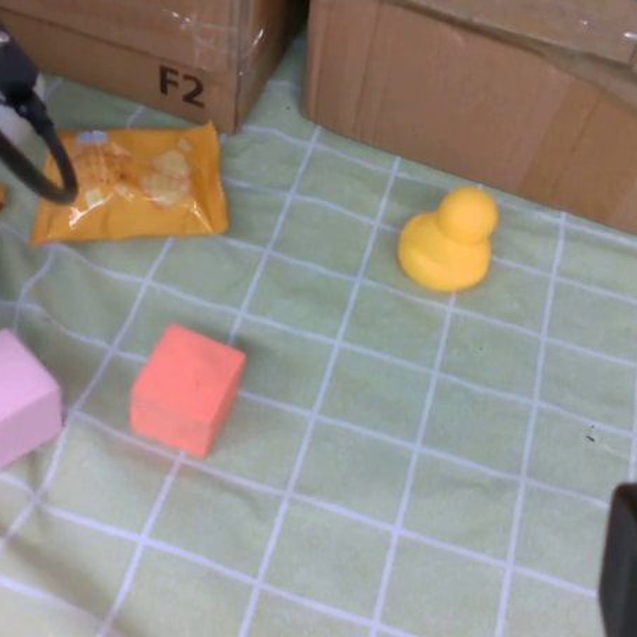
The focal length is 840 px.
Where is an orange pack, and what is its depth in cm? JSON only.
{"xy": [148, 182], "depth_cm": 40.7}
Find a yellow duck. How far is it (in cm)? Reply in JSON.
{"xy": [443, 242], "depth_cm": 41.2}
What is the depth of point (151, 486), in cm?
34.9
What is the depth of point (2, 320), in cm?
38.2
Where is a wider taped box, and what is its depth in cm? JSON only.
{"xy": [623, 112], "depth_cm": 40.3}
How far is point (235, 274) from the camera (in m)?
0.414
